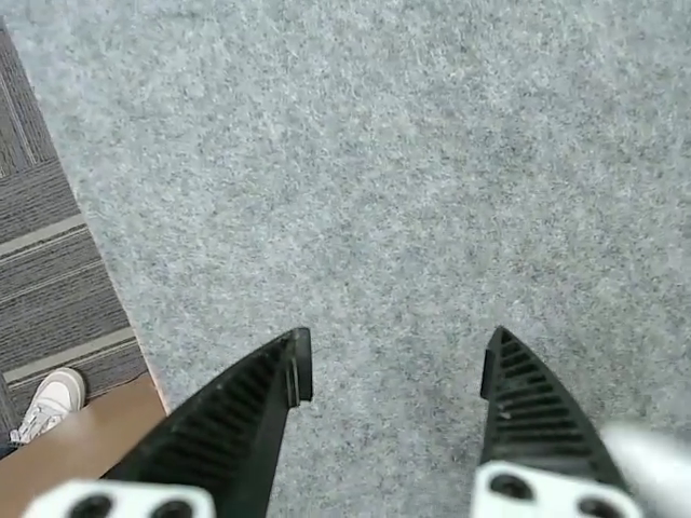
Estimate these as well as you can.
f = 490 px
If you measured straight from pixel <126, 480> to pixel <398, 423> with a ruler, what would you get? In mm, please. No need to be exact.
Answer:
about 150mm
What's the distance from my viewpoint to pixel <72, 146>? In mm, please. No need to be exact.
Answer:
about 203mm
Could you work out the distance between pixel <631, 119> and pixel <554, 120>? In mm, please. No need to be exact.
Answer:
about 29mm
Compute the depth of pixel <110, 95> in camera coordinates. In mm, please. No need to be exact.
Answer:
about 200mm
Find the real distance, not the image one, between pixel <72, 146> and pixel <594, 136>. In mm, please. No need to be exact.
Answer:
about 210mm
Pixel <631, 119> — depth? In mm, please. No need to be exact.
Answer:
about 193mm
which is deeper pixel <126, 480> or pixel <594, 136>
Answer:
pixel <594, 136>
How far off is pixel <398, 423> from whoever took this picture? In mm, please. No need to be exact.
Answer:
about 209mm
